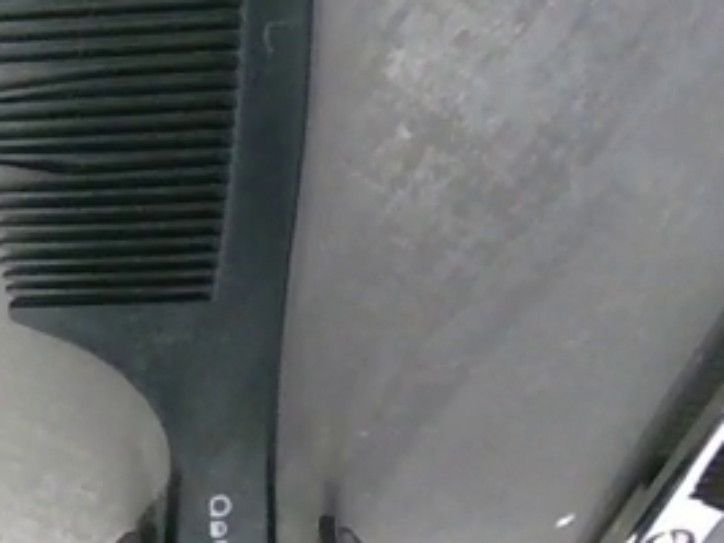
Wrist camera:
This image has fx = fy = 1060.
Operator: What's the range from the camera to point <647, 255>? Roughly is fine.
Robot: 13 centimetres
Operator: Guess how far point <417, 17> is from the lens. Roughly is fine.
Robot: 11 centimetres
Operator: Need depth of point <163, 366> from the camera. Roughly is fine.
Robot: 13 centimetres
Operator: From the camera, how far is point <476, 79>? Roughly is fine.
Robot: 12 centimetres
